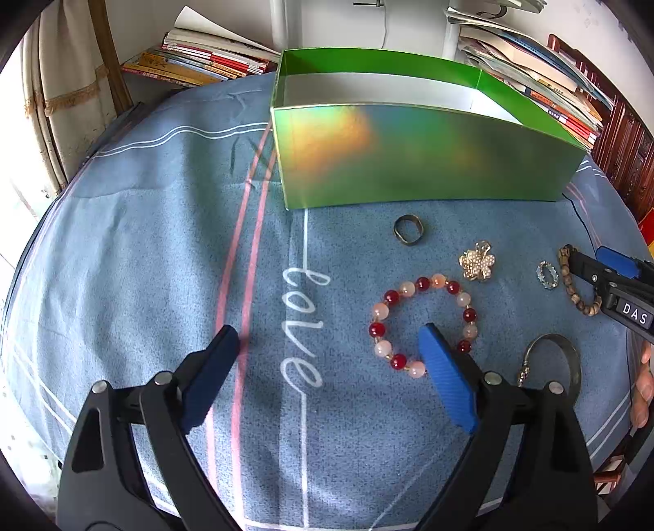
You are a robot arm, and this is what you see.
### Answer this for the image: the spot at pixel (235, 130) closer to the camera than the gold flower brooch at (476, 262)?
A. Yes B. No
B.

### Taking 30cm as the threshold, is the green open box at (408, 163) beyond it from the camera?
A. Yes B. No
B.

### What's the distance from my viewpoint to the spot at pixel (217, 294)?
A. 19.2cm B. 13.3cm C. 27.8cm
B.

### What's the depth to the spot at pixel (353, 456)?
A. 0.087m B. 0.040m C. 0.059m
A.

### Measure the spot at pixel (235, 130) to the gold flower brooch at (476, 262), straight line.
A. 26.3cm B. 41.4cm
A.

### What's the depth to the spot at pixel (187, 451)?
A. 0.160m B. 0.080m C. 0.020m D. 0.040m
D.

